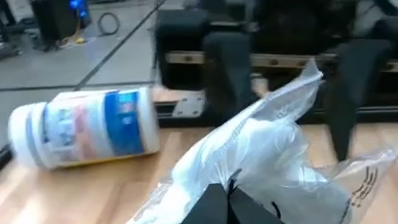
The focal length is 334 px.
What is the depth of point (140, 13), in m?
4.937
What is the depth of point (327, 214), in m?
0.119
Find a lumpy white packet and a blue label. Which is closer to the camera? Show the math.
Lumpy white packet: at (274, 159), depth ≈ 11.0 cm
Blue label: at (125, 124), depth ≈ 48.6 cm
Compare the depths: 11.0 < 48.6
Closer to the camera: lumpy white packet
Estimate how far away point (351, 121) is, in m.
0.192
